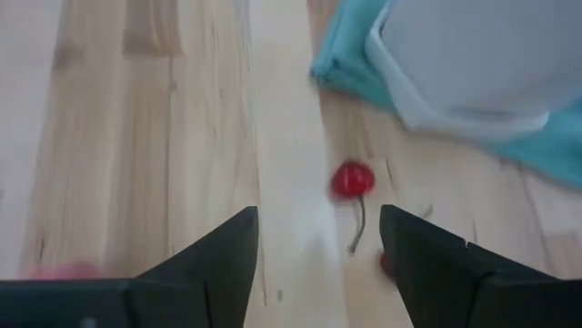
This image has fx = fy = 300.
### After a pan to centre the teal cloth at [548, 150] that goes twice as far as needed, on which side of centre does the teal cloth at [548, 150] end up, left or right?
left

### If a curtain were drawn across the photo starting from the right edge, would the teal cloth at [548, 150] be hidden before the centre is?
yes

